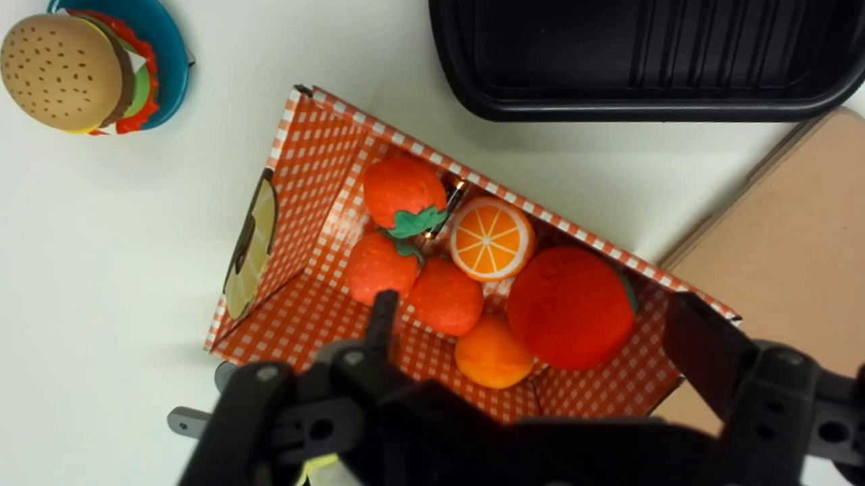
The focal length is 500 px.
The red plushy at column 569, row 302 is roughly 7.6 cm across.
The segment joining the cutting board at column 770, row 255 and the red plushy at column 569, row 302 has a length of 15.9 cm.
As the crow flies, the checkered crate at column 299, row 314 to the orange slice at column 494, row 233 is 15.2 cm.
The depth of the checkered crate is 35.7 cm.
